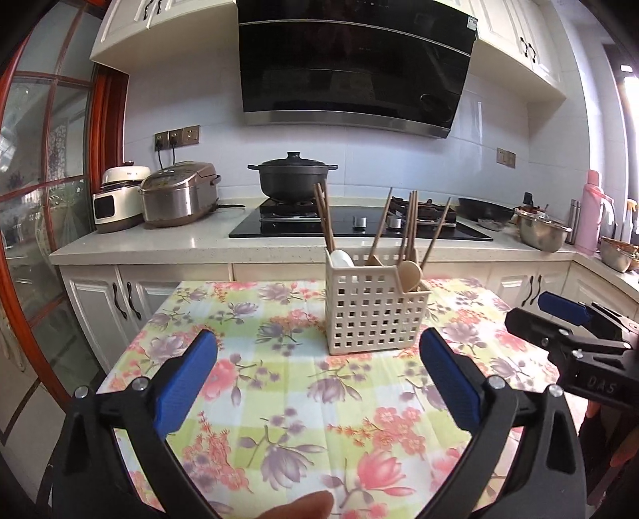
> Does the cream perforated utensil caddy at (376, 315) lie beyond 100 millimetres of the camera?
Yes.
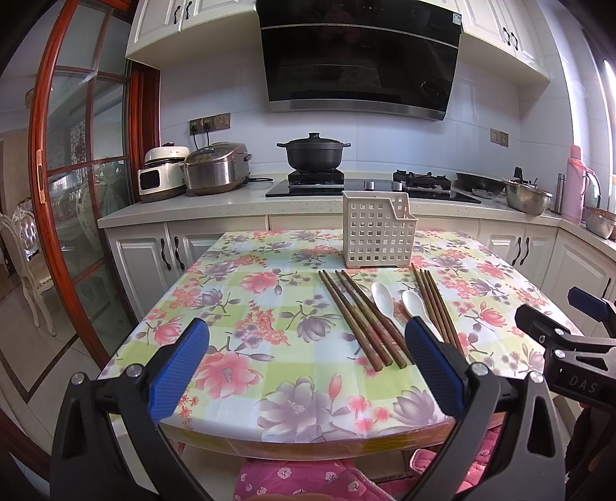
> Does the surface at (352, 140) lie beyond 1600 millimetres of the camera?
No.
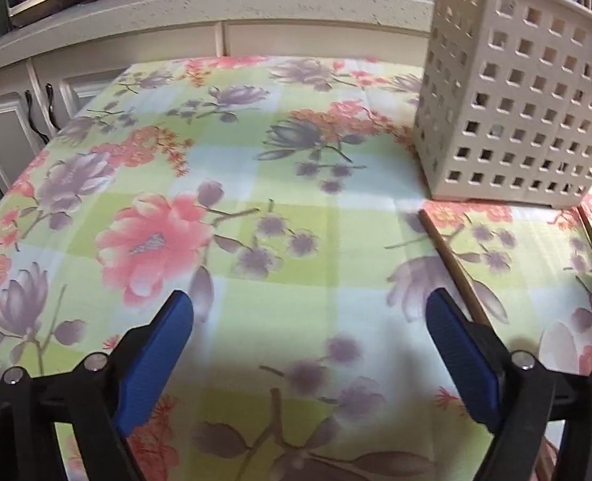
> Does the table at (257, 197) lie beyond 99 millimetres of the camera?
Yes.
